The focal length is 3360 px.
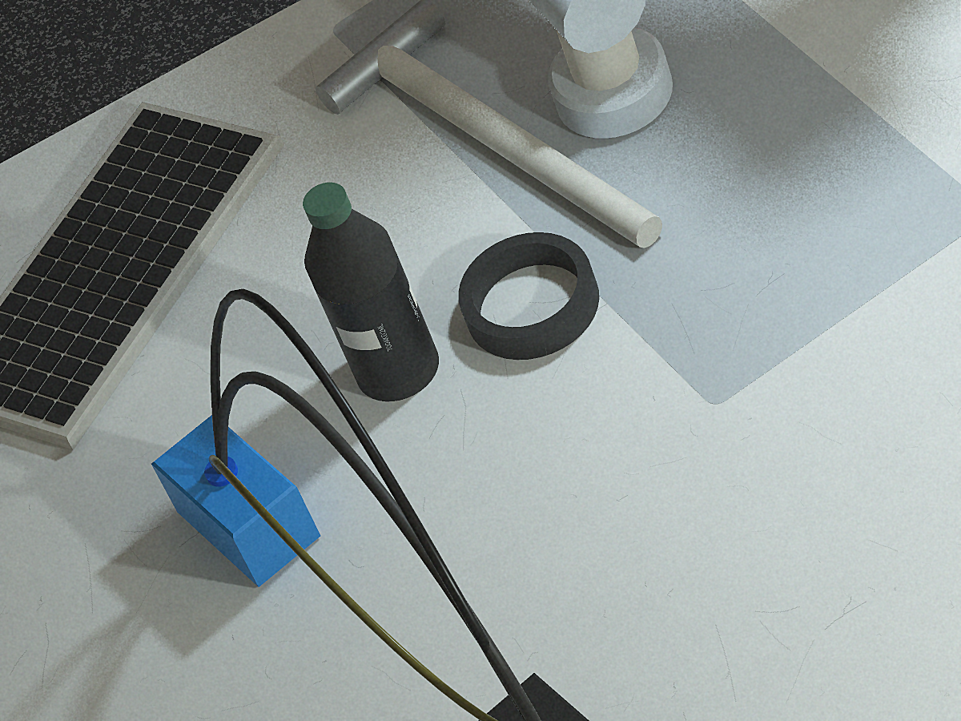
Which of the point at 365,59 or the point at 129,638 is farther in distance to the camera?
the point at 365,59

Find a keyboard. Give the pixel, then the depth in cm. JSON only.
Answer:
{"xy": [118, 264], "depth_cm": 246.8}

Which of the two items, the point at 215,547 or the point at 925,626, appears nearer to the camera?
the point at 925,626

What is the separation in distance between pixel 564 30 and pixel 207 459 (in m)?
0.393

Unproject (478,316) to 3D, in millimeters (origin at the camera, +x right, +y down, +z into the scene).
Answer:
(-1, -31, 2336)

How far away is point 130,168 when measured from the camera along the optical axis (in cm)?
253.3

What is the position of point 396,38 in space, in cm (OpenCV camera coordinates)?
(-6.4, -24.3, 253.3)

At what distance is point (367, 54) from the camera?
2528 millimetres

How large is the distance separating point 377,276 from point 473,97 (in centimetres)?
27.5

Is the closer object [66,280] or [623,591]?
[623,591]

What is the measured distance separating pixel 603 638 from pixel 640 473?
132 millimetres

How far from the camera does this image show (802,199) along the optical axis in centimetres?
236.1

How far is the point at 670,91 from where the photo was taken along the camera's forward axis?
8.040 feet

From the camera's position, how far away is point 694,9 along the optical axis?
2.507 m

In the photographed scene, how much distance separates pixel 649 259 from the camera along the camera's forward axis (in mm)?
2362

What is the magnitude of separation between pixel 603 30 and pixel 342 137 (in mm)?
250

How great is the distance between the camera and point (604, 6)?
2355 mm

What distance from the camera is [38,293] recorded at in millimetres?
2470
